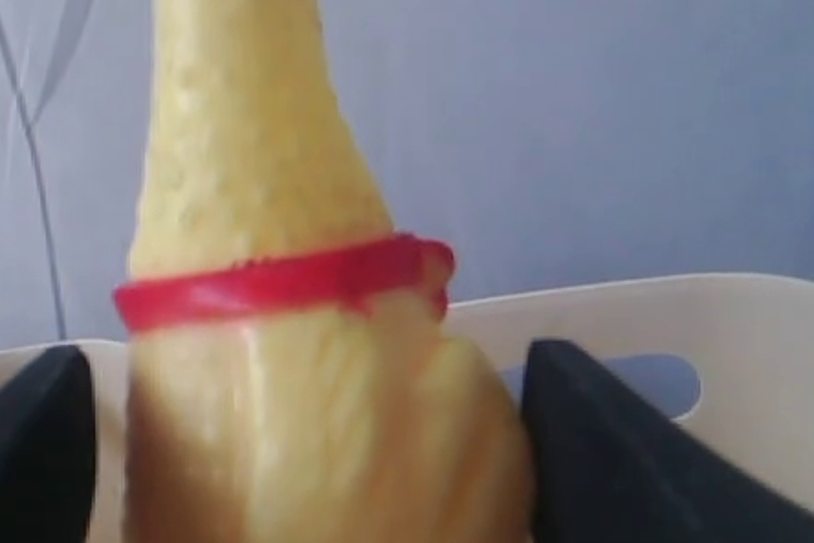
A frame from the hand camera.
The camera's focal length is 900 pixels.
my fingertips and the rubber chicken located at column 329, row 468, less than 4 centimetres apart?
yes
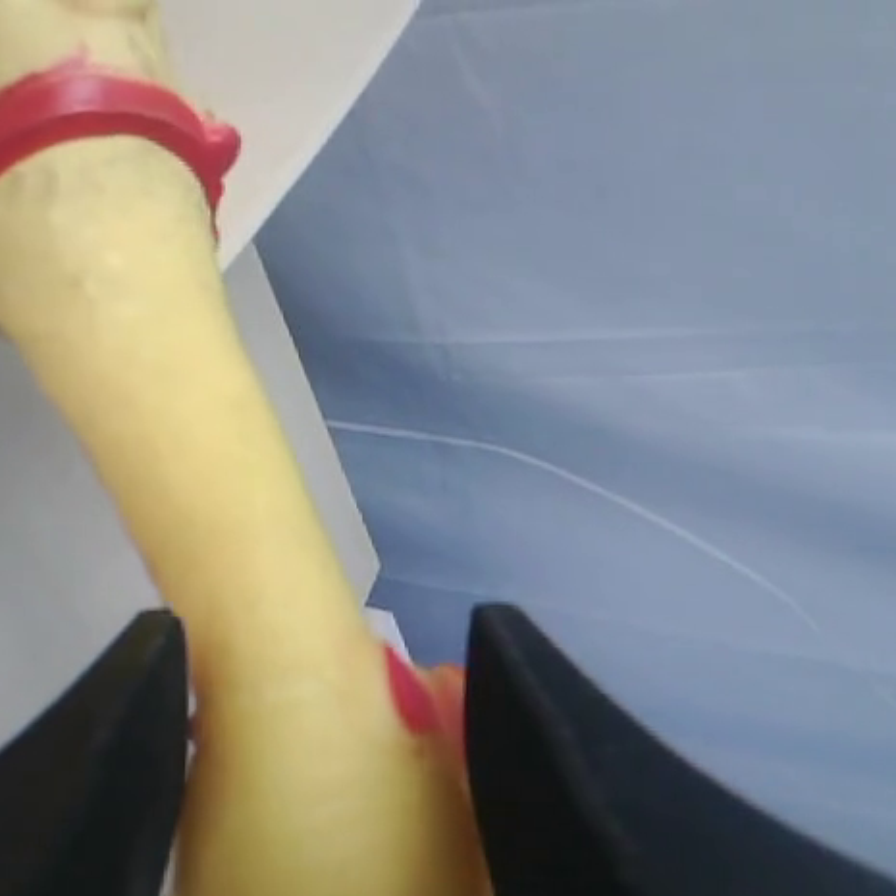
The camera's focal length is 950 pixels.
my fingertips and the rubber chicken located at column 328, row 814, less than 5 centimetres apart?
yes
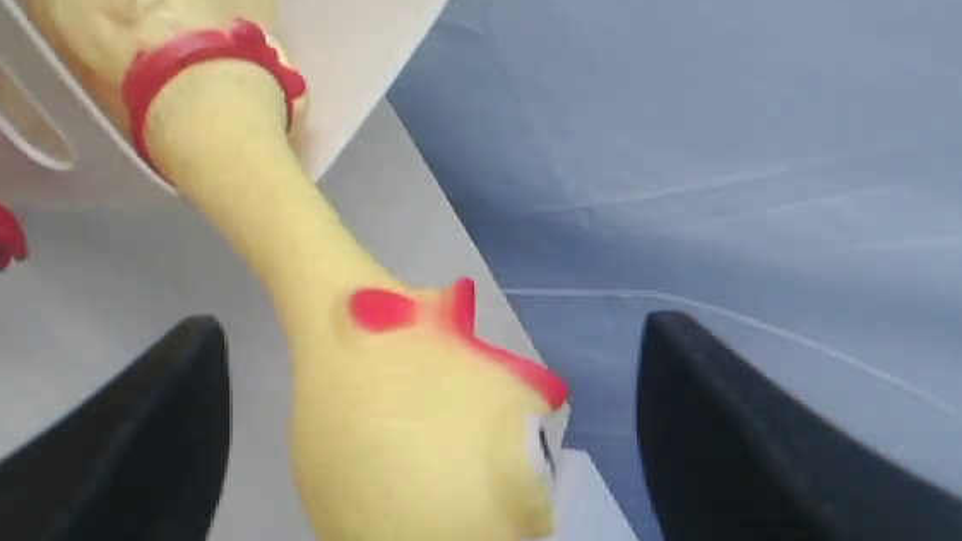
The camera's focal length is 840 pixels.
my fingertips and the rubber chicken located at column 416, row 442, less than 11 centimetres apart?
yes
